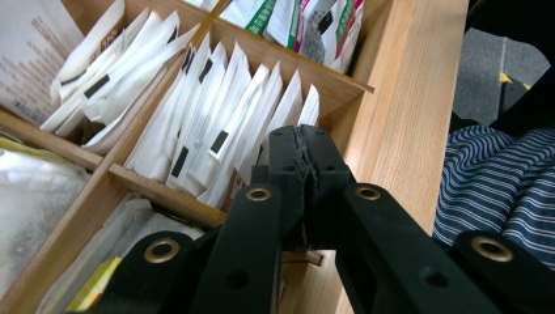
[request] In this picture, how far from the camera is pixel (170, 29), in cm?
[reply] Around 11.0 centimeters.
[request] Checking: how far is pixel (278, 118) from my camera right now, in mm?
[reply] Around 111 millimeters.
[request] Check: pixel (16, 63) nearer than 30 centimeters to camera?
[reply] Yes.
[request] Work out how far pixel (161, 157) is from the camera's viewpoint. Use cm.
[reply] Around 9.0 centimeters.
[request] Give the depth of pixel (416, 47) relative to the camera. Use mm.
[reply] Around 238 millimeters.
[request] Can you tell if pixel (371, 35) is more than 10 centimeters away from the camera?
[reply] Yes.
